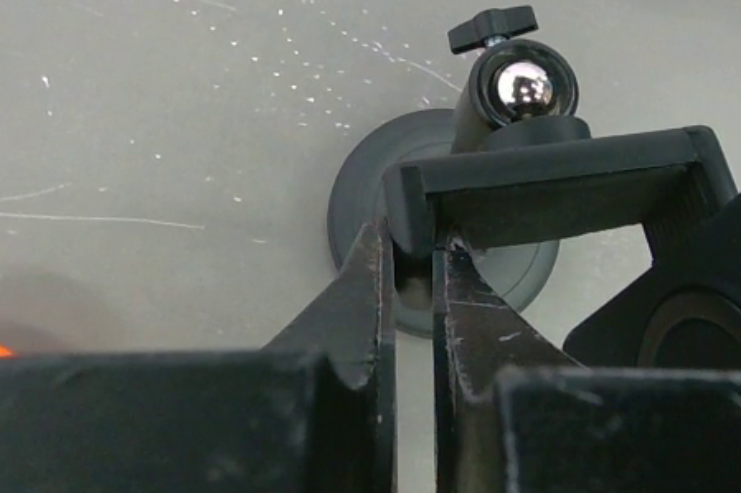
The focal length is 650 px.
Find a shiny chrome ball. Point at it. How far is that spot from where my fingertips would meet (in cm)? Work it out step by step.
Where the fingertips would meet: at (420, 239), depth ≈ 14.9 cm
Shiny chrome ball: at (523, 81), depth ≈ 15.2 cm
Forward = object depth - fingertip depth = 15.2 - 14.9 = 0.3 cm
Right of the fingertips ≈ 2.5 cm
Down from the fingertips ≈ -3.7 cm
Distance = sqrt(forward^2 + right^2 + down^2) = sqrt(0.3^2 + 2.5^2 + (-3.7)^2) = 4.5 cm
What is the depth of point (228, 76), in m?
0.345
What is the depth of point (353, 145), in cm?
33.4
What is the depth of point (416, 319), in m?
0.111
